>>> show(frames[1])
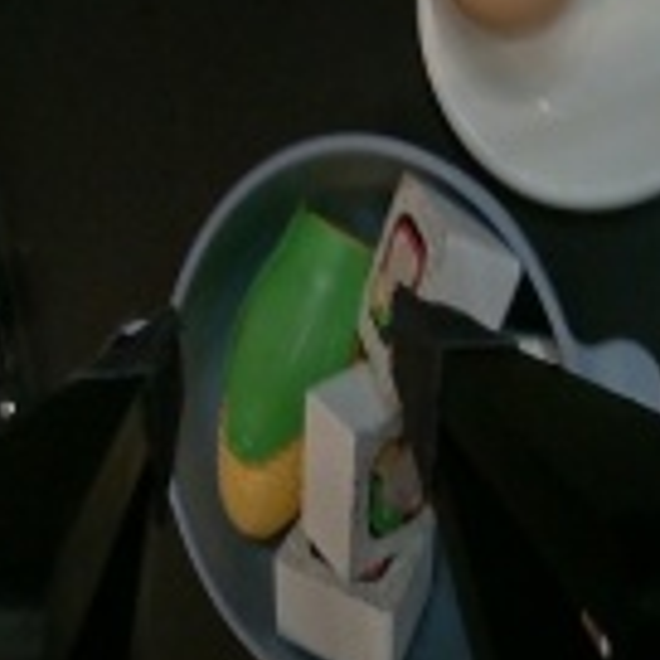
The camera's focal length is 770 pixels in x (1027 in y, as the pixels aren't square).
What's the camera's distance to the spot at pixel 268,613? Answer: 23.1 centimetres
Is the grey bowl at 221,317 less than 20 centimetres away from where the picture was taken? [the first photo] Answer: no
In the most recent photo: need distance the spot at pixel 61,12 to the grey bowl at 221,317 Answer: 13.6 centimetres
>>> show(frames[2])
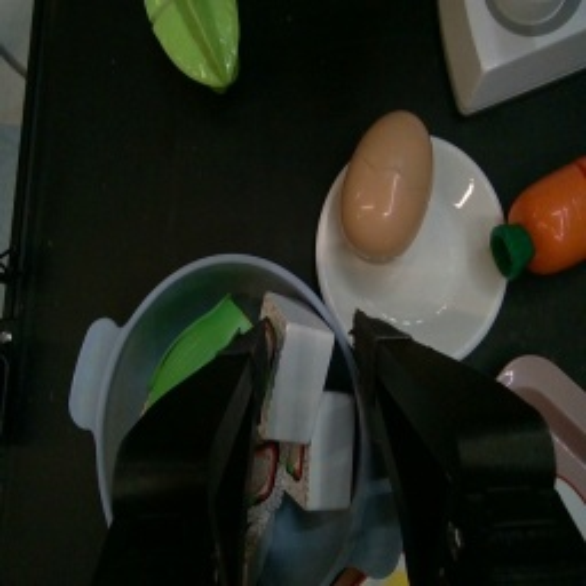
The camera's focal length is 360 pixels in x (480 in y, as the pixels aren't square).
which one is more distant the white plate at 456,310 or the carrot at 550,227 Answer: the white plate
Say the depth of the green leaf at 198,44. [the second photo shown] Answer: 20.4 centimetres
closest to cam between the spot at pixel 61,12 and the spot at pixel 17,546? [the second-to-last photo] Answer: the spot at pixel 17,546
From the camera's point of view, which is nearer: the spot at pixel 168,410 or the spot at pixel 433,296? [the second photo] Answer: the spot at pixel 168,410
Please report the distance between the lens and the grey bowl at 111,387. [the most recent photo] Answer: 16.1 centimetres
